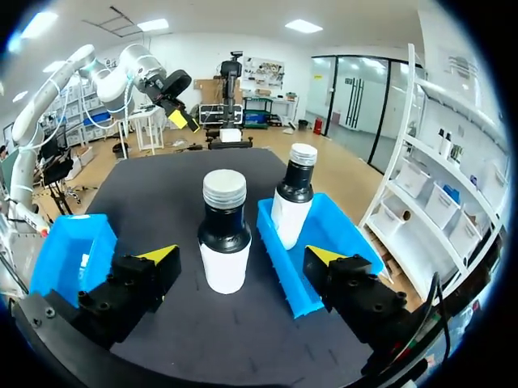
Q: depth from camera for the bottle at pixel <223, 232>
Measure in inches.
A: 6.5 in
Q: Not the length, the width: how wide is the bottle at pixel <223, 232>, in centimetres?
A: 5.7 cm
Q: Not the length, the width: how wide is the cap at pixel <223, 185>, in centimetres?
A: 3.7 cm
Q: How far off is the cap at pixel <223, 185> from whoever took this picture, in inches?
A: 5.8 in
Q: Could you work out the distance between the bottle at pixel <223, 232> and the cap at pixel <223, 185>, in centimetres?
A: 5.0 cm
